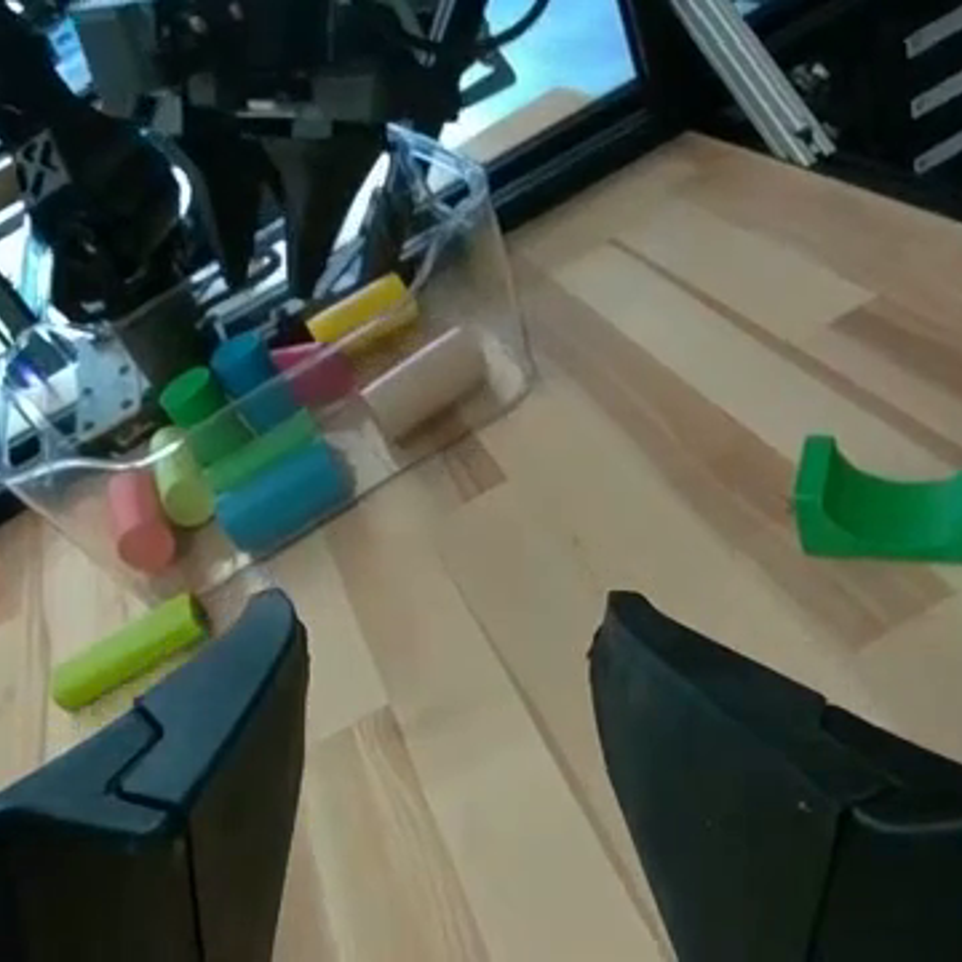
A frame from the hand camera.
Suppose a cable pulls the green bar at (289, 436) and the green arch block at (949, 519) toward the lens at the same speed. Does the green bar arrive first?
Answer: no
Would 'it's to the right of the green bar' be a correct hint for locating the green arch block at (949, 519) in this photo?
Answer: yes
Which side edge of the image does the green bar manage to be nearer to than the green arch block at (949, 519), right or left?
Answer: left
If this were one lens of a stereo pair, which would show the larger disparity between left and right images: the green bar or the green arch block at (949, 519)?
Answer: the green arch block
